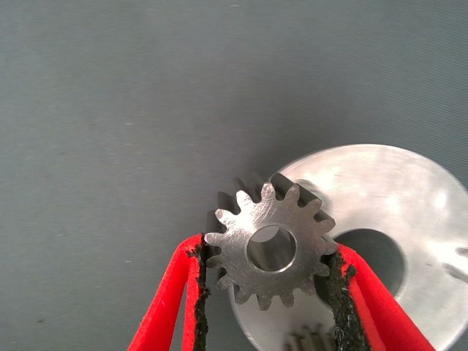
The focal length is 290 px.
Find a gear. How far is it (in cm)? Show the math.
Pixel: (278, 204)
Opposite edges: (210, 249), (326, 234)
Size in pixels = sqrt((326 - 210)^2 + (249 - 234)^2) = 117 px
Physical size ≈ 3.6 cm
Distance = focal length * physical size / size in pixels = 290 * 3.6 / 117 = 8.9 cm
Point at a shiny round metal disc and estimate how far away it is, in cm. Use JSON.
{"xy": [389, 190], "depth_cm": 14.0}
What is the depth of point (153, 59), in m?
0.136
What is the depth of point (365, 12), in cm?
13.4
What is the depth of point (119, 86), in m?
0.138
